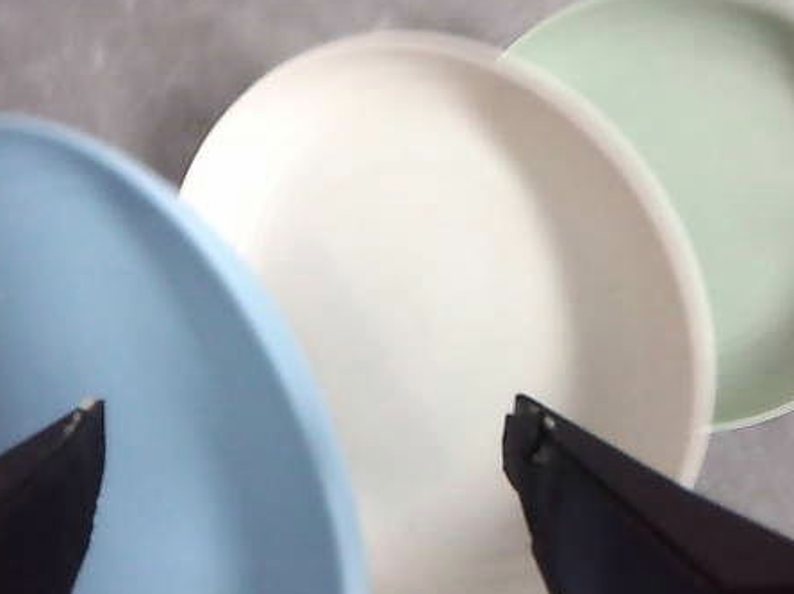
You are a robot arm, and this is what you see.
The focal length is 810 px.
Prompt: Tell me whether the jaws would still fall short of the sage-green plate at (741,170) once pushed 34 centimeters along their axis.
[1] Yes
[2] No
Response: [2]

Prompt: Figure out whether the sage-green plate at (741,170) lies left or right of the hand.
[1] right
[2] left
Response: [1]

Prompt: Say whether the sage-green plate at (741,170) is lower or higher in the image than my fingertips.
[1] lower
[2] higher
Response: [2]

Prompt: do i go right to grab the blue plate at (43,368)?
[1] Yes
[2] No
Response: [2]

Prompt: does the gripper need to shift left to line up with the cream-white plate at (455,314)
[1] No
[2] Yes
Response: [1]

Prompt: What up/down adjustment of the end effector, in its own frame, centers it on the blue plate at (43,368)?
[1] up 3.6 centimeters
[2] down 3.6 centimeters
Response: [2]

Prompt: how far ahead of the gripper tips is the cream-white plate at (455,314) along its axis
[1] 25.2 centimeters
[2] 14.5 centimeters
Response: [2]

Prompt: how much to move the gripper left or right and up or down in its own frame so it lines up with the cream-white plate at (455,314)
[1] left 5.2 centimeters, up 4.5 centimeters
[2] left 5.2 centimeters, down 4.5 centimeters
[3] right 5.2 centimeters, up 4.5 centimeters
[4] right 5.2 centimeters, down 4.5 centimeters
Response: [4]

